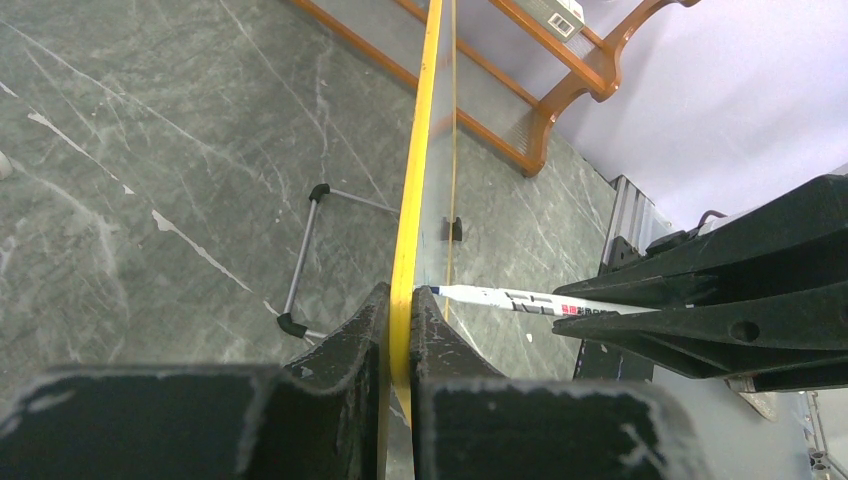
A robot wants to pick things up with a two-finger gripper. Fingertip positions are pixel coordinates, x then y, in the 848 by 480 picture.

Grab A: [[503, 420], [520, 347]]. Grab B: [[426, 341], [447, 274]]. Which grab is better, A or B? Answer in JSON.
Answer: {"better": "B", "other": "finger_hits_object"}

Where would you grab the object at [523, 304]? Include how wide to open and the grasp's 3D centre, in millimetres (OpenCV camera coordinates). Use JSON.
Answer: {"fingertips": [[438, 268], [497, 362]], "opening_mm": 55, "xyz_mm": [22, 36, 215]}

